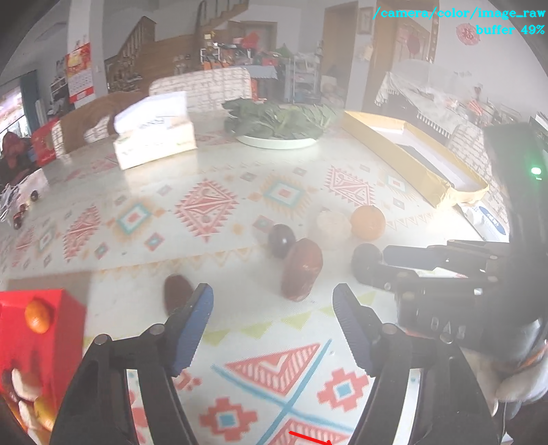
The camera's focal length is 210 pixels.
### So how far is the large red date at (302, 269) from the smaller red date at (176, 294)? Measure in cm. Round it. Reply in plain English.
Measured point to point, the large red date at (302, 269) and the smaller red date at (176, 294) are 9 cm apart.

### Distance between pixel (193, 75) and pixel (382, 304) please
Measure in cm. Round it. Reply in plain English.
Straight-line distance, pixel (193, 75) to pixel (382, 304): 89 cm.

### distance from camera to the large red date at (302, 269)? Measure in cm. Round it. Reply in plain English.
In this image, the depth of the large red date at (302, 269) is roughly 15 cm.

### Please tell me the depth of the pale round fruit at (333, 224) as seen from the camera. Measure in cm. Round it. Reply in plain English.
From the lens, the pale round fruit at (333, 224) is about 18 cm away.

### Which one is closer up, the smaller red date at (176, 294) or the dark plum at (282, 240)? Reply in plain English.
Comparing the smaller red date at (176, 294) with the dark plum at (282, 240), the nearer to the camera is the smaller red date.

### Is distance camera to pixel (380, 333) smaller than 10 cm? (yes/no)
yes

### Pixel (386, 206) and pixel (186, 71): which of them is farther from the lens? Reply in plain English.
When pixel (386, 206) and pixel (186, 71) are compared by camera distance, the farther is pixel (186, 71).

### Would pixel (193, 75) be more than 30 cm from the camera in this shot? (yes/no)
yes

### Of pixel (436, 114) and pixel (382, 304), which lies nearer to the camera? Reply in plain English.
For pixel (436, 114) versus pixel (382, 304), closer to the camera is pixel (382, 304).

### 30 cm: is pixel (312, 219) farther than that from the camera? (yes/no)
no

